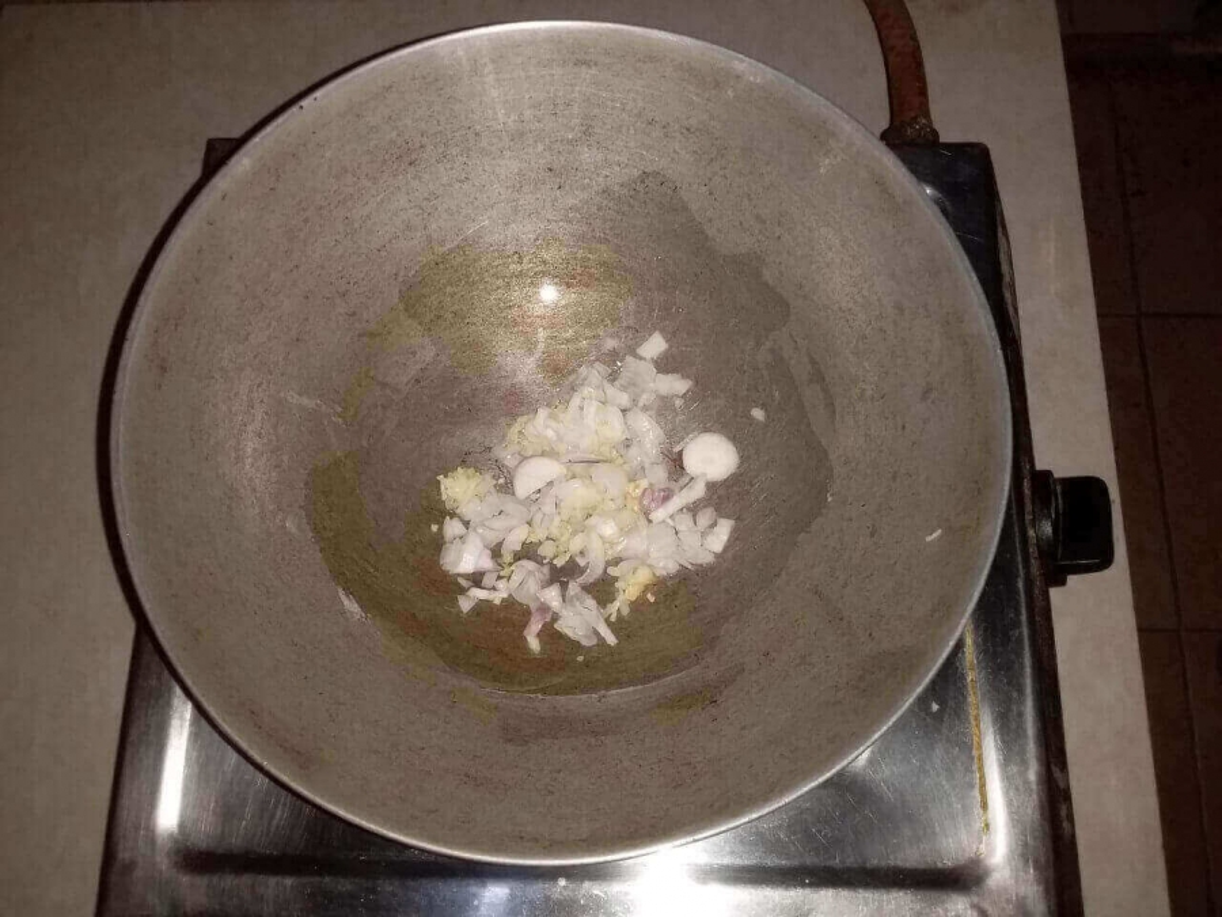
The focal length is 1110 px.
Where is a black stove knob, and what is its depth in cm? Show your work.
Location: (1071, 526)
Opposite edges: (1065, 478), (1078, 575)
Size in the image = sqrt((1078 - 1065)^2 + (575 - 478)^2) = 98 px
Real size: about 3.9 cm
Depth = focal length * real size / size in the image = 1110 * 3.9 / 98 = 44.2 cm
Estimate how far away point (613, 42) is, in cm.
41.1
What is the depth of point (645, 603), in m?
0.465
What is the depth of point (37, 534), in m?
0.534
